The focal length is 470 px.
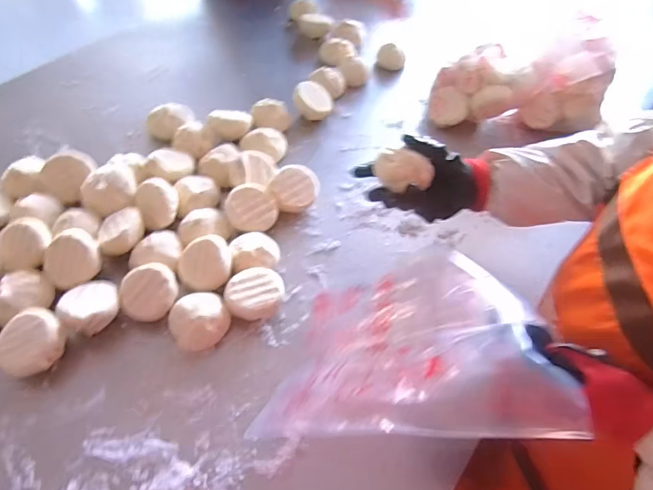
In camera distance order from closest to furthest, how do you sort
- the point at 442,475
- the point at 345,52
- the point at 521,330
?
the point at 521,330 → the point at 442,475 → the point at 345,52

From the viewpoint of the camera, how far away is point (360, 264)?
71.5 centimetres

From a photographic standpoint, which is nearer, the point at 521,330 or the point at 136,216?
the point at 521,330

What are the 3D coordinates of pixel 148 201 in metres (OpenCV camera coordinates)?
(-0.271, -0.065, 0.705)

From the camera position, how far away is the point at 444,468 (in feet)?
1.78

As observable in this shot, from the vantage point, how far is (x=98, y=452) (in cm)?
54.1

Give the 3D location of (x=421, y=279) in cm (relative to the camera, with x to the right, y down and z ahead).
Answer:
(11.8, 4.3, 58.8)

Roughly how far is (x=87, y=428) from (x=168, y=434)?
97 millimetres

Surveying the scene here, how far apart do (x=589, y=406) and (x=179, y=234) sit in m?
0.57

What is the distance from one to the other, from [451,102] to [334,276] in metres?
0.45

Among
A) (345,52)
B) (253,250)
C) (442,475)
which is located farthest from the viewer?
(345,52)

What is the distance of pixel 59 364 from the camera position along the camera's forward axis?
0.60m

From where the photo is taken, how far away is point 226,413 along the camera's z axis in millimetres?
576

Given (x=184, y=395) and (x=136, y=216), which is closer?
(x=184, y=395)

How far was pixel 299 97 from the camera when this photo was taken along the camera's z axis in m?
0.89

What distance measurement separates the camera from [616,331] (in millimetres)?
433

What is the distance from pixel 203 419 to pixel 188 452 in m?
0.04

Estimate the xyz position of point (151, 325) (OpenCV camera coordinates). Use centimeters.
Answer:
(-24.4, 11.2, 64.9)

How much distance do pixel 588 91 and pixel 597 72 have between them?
2.17 inches

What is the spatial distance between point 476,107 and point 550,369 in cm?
62.7

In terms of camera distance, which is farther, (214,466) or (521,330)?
(214,466)

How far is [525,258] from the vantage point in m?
0.75

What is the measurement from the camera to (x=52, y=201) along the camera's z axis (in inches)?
28.91
